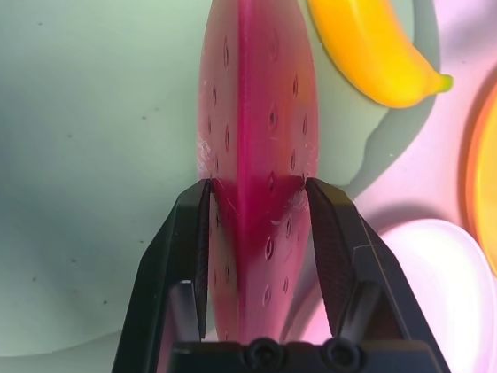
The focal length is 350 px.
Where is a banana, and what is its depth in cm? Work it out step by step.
Location: (365, 41)
Endpoints: (328, 52), (393, 11)
Apparent size = √((393 - 328)² + (52 - 11)²) = 77 px
Actual size ≈ 3.8 cm
Distance from the camera = focal length × actual size / apparent size = 350 × 3.8 / 77 = 17.3 cm
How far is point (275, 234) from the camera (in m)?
0.109
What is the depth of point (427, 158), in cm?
23.1
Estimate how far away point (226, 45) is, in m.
0.098
